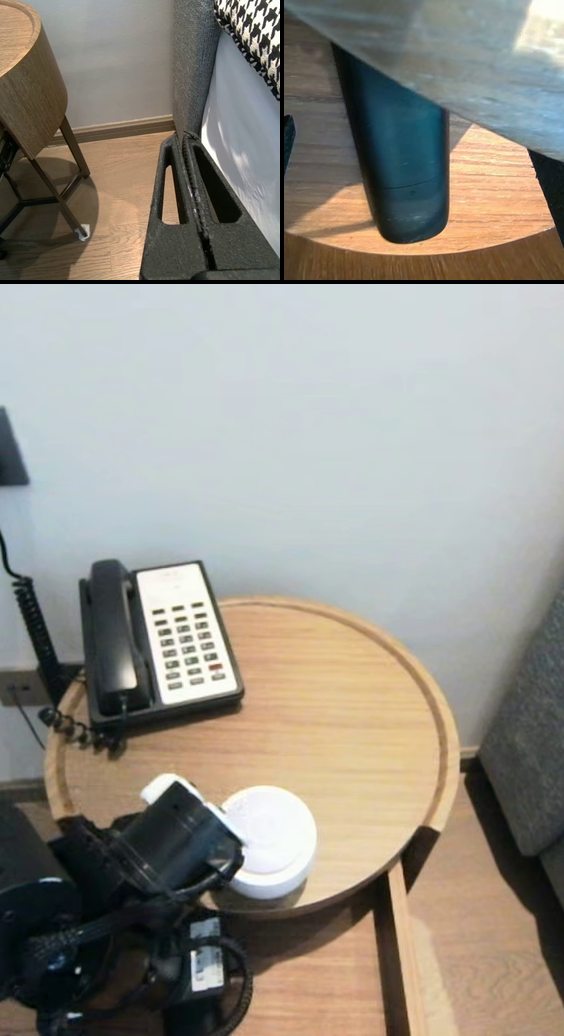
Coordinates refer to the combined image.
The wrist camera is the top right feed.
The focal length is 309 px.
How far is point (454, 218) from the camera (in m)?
0.212
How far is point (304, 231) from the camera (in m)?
0.196
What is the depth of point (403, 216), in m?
0.171
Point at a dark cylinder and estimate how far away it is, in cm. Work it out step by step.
Pixel: (402, 180)
Edge pixels: (355, 147), (449, 124)
Size in pixels = sqrt((449 - 355)^2 + (147 - 124)^2) = 97 px
True size: about 4.6 cm
Depth = focal length * true size / size in pixels = 309 * 4.6 / 97 = 14.7 cm
